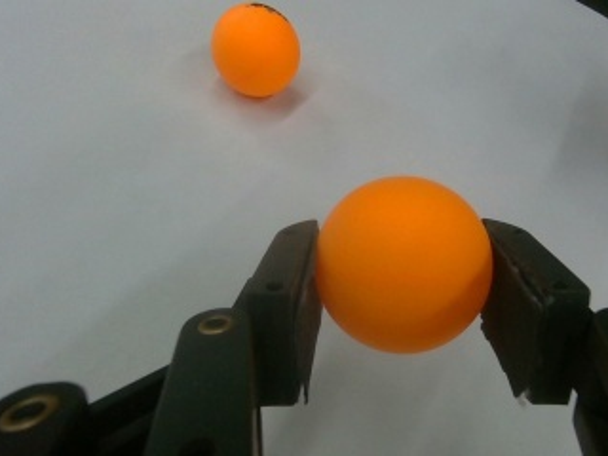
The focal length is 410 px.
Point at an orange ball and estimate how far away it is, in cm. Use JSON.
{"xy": [405, 251], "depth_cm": 7.0}
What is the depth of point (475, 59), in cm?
27.3
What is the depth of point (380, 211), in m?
0.07
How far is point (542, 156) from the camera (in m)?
0.24
